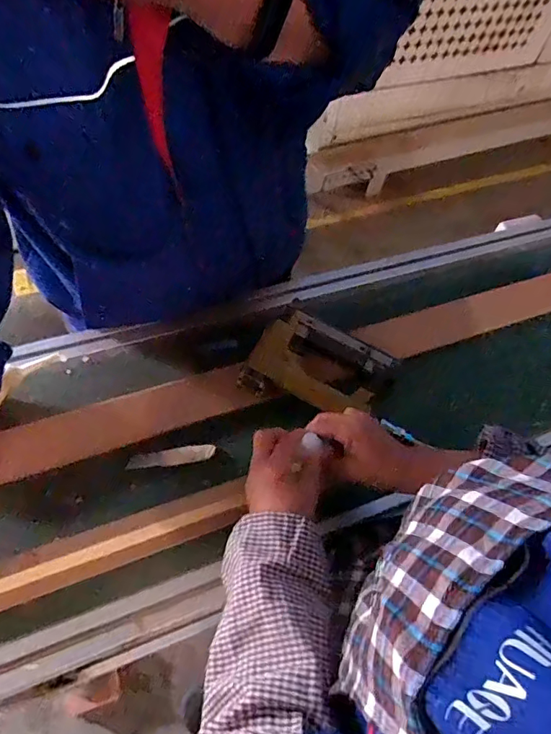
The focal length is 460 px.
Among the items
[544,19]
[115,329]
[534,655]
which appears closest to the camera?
[534,655]

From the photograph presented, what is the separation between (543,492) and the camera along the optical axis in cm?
24.3

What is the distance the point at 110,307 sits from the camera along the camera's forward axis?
0.62 metres

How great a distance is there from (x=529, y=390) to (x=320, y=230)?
4.614 ft

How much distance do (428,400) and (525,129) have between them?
1967 mm

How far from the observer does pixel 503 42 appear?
1663mm

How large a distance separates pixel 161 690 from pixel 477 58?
2246 millimetres

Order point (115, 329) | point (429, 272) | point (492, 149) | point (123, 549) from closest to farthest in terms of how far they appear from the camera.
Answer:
point (123, 549) → point (115, 329) → point (429, 272) → point (492, 149)

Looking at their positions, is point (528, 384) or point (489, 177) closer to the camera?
point (528, 384)

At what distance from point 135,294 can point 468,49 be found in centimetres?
170.8

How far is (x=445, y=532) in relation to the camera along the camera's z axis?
0.25 m

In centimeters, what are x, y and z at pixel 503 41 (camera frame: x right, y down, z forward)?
(81.8, -116.8, 166.1)

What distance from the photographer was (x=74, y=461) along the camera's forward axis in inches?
21.76

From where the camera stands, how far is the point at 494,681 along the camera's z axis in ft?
0.58

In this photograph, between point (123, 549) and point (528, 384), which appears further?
point (528, 384)

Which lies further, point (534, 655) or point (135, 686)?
point (135, 686)

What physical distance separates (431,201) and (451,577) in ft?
6.93

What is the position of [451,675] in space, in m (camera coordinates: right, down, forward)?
(0.071, 0.124, 0.187)

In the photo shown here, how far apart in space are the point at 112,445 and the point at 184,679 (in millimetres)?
866

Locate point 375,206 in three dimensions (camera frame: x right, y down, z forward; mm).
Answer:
(424, -681, 1965)

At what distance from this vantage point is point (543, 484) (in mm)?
251

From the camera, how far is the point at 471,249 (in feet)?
2.68

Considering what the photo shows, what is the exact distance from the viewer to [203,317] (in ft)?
2.17
